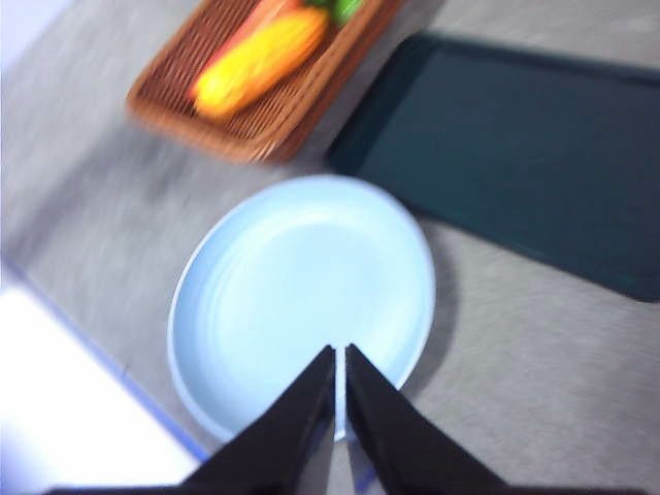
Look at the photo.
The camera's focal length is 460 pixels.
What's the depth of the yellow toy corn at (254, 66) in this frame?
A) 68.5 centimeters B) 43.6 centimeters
B
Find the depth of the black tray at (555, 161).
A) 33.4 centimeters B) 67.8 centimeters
A
